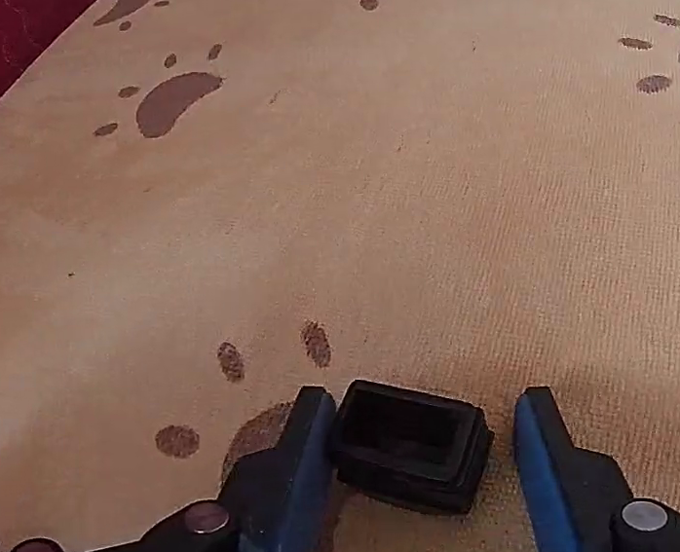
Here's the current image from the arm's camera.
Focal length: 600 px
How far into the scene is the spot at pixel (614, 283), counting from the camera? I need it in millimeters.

Around 138 mm

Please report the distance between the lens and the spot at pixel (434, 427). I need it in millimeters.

Around 113 mm

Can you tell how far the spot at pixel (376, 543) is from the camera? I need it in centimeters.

Around 11.9 cm

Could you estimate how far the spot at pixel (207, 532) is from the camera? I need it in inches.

Around 3.1 in

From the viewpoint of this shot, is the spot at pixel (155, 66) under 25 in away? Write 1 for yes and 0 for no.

1

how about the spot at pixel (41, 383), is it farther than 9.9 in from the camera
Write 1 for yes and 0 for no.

0

